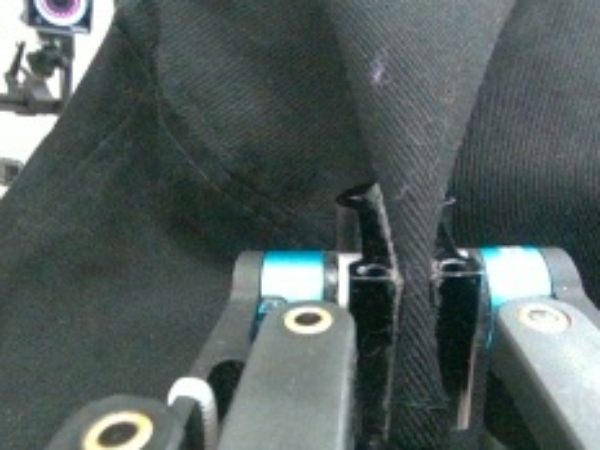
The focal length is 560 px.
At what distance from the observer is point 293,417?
0.058 metres

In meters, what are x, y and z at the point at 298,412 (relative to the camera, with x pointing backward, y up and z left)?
(-0.058, -0.019, 0.000)

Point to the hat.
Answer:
[301,94]

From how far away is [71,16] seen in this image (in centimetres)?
120.2

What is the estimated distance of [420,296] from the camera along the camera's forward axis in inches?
3.29

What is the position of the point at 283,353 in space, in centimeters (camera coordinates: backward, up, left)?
(-6.8, -1.5, 0.2)

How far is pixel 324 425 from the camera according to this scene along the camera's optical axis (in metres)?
0.056

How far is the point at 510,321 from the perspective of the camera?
0.072 meters

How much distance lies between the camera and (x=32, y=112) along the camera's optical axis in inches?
49.17

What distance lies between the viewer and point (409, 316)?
8.4 centimetres

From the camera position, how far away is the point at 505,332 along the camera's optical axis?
0.071 meters
